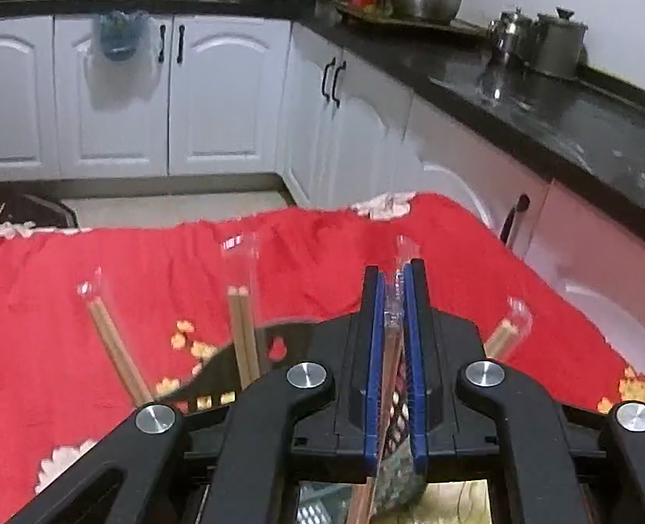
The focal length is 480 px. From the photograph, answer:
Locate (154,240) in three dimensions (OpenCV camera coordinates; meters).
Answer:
(-0.203, -0.020, 0.559)

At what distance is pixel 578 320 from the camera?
0.51 meters

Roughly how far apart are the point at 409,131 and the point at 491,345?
2.433 ft

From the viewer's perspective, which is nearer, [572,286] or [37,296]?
[37,296]

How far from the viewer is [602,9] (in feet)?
3.13

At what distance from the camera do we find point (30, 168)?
1491 millimetres

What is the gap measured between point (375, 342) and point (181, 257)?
47.2cm

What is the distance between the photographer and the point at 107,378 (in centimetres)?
38.6

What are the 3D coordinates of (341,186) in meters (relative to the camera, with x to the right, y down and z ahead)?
(0.050, -0.200, 1.269)

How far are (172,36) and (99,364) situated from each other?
1315mm

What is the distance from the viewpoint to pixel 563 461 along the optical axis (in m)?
0.06

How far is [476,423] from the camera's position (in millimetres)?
74

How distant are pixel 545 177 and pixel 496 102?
0.588 ft

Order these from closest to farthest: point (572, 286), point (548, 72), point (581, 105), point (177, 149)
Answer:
point (572, 286)
point (581, 105)
point (548, 72)
point (177, 149)

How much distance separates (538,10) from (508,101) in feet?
2.30

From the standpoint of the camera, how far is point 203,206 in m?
1.73

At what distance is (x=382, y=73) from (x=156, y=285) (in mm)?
723

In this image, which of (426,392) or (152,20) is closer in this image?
(426,392)

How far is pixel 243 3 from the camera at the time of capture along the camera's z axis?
141.9 cm

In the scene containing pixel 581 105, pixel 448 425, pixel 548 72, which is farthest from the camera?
pixel 548 72

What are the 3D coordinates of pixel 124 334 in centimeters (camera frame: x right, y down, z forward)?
(-18.8, 7.5, 43.1)

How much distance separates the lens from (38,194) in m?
1.56

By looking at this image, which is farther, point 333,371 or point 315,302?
point 315,302
